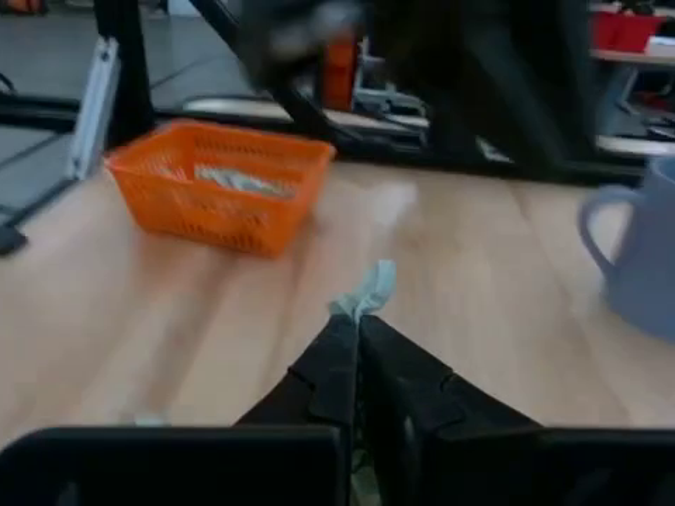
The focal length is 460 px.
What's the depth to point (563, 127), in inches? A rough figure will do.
About 7 in

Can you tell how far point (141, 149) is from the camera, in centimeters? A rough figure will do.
About 36 cm

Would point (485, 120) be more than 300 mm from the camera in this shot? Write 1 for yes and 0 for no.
0

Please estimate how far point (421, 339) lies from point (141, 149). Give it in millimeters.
About 262 mm

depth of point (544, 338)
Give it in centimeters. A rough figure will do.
About 29 cm

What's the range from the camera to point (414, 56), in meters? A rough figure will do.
About 0.17 m

